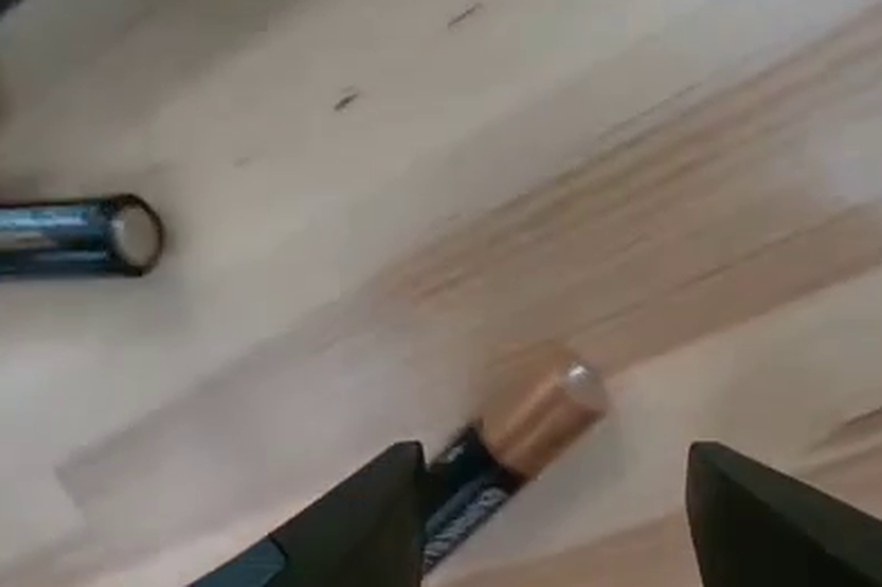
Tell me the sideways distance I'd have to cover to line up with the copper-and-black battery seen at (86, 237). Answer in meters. 0.075 m to the left
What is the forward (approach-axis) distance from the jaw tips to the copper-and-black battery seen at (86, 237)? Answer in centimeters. 1.6 cm
